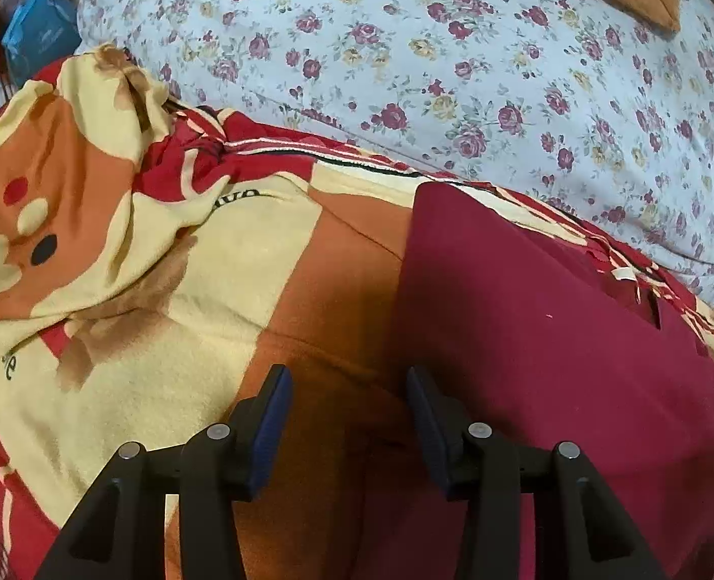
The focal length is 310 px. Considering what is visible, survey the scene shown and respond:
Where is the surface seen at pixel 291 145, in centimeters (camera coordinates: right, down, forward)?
(-6.4, -14.1, 27.6)

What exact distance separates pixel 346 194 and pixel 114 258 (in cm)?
17.7

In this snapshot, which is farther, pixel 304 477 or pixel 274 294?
pixel 274 294

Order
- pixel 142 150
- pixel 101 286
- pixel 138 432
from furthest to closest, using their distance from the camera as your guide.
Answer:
pixel 142 150 → pixel 101 286 → pixel 138 432

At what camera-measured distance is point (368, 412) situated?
12.6 centimetres

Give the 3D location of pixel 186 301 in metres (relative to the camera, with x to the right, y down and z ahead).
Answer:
(-0.085, 0.005, 0.139)

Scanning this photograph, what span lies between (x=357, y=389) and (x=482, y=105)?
0.877 feet

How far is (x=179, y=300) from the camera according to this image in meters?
0.14

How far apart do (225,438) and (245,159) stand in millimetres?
256

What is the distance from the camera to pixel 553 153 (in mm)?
239

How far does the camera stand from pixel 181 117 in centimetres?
26.5

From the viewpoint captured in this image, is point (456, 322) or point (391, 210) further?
point (391, 210)

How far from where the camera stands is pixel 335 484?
4.17 inches

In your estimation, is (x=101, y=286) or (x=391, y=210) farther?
(x=391, y=210)

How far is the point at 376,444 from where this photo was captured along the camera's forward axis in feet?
0.39

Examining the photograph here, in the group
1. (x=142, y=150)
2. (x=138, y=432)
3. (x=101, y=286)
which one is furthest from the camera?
(x=142, y=150)

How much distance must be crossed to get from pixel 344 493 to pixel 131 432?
9.5 cm

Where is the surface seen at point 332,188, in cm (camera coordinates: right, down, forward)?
(-2.0, -8.3, 24.5)

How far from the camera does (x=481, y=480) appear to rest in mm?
58

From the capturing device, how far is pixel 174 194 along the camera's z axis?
0.22 metres

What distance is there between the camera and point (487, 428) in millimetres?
75

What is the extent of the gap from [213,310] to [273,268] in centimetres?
4.4

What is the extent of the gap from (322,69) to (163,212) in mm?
203
